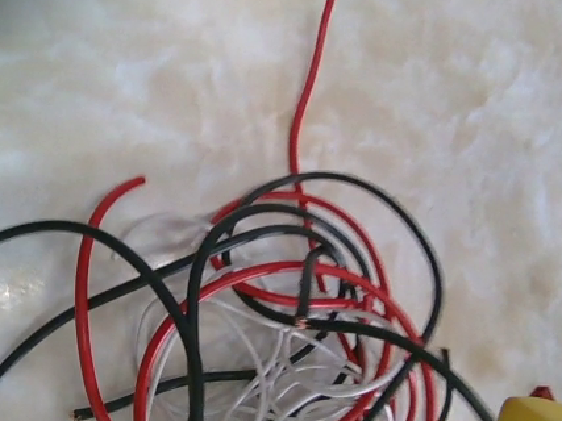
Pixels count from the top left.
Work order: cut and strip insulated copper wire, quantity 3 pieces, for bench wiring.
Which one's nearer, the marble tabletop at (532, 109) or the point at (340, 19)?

the point at (340, 19)

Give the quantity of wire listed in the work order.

3 pieces

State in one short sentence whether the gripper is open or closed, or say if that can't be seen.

It can't be seen whether the gripper is open or closed.

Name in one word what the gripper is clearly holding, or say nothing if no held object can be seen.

Nothing

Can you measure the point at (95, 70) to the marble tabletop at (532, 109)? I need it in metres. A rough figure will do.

roughly 0.27 m

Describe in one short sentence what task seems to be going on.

The task seems to be handling or sorting a tangle of loose wires.

